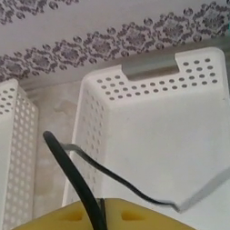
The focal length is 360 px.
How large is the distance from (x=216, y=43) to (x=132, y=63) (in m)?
0.14

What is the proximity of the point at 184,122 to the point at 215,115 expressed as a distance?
4.4 cm

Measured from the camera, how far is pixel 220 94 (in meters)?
0.52

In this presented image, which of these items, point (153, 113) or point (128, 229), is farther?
point (153, 113)

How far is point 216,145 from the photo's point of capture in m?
0.49

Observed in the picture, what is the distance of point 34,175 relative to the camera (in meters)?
0.59

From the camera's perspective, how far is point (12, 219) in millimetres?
500

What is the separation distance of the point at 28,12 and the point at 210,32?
27.5 centimetres

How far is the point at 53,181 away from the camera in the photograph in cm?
57.3

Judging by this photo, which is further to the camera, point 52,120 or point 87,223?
point 52,120

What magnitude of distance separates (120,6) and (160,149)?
213mm

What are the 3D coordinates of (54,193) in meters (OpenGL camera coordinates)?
(-0.093, -0.119, -0.561)

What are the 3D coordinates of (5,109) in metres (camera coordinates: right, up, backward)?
(-0.205, 0.011, -0.660)

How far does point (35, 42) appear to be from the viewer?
0.58m

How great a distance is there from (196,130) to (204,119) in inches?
0.76

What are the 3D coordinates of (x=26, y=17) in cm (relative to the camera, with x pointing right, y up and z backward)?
(-13.6, 14.9, -53.4)

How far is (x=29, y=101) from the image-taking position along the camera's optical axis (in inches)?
24.86

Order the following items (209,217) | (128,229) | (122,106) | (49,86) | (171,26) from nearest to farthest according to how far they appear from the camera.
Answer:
(128,229), (209,217), (171,26), (122,106), (49,86)

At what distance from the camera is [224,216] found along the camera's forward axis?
443mm

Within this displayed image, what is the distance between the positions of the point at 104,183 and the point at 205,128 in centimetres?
16.5

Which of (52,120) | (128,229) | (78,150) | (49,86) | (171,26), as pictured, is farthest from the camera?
(49,86)

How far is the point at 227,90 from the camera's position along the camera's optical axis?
43.4cm
